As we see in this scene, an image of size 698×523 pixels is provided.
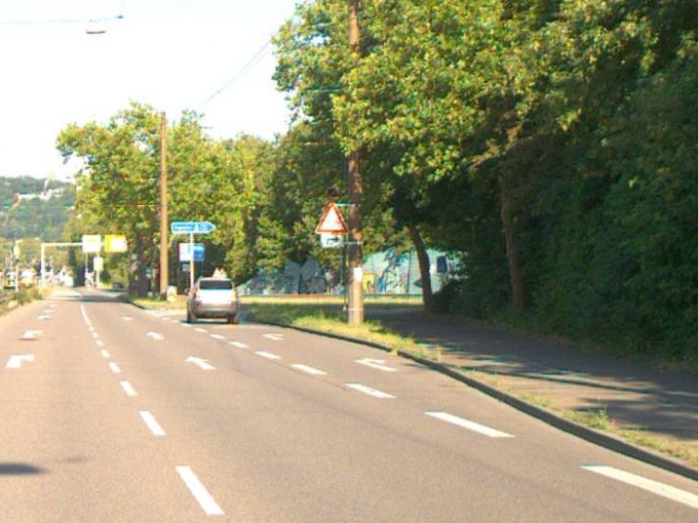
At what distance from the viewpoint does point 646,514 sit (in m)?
11.1

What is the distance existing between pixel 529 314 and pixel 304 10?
1273 inches

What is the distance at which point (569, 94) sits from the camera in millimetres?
36707

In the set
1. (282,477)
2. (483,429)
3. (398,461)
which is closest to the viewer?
(282,477)

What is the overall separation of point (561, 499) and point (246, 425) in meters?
6.13

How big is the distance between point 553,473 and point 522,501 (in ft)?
5.61

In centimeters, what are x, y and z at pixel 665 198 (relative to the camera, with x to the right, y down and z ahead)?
(517, -99, 2823)

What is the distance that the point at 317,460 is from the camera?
557 inches

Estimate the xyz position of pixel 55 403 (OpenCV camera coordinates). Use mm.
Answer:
(-3539, 1641, 19854)

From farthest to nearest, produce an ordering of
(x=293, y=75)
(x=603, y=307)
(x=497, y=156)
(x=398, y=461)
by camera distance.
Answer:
(x=293, y=75) → (x=497, y=156) → (x=603, y=307) → (x=398, y=461)

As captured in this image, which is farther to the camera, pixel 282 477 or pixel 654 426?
pixel 654 426

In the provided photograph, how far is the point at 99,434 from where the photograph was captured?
1629cm

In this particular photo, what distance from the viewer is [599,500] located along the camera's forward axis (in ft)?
38.5

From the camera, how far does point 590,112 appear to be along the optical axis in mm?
38371

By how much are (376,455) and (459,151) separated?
33.8m

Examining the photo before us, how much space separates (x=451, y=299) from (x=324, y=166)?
8.94 m

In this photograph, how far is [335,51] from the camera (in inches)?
2586

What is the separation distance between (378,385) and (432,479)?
11636mm

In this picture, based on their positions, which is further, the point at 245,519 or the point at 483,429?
the point at 483,429

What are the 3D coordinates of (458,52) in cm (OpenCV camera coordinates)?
(331, -615, 5208)

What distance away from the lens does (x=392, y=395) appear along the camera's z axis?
22.3 m

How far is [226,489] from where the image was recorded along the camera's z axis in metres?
12.1

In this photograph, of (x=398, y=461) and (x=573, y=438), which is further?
(x=573, y=438)
